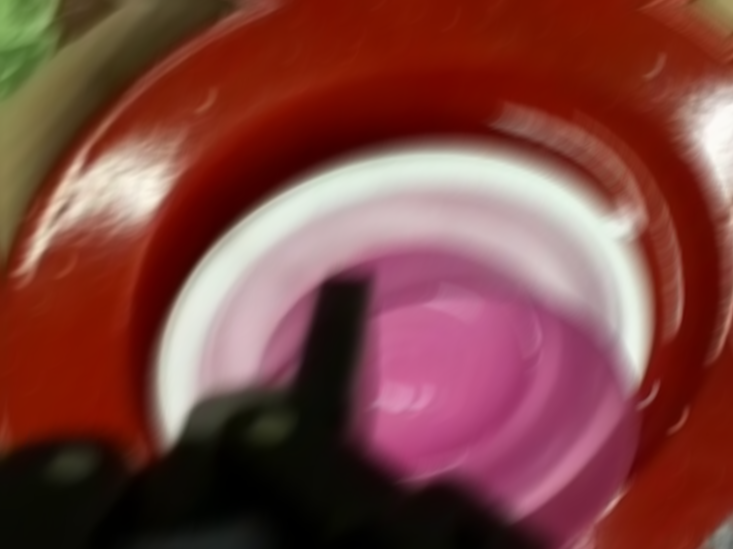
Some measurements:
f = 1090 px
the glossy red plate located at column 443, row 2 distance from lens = 276 millimetres
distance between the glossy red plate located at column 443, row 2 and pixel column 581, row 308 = 109 millimetres
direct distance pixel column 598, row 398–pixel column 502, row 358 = 36 millimetres
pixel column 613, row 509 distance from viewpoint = 377 millimetres
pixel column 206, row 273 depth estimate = 305 millimetres
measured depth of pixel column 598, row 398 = 327 millimetres
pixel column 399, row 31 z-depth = 281 millimetres
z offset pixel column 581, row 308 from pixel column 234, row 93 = 51 millimetres
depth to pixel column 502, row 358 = 348 millimetres
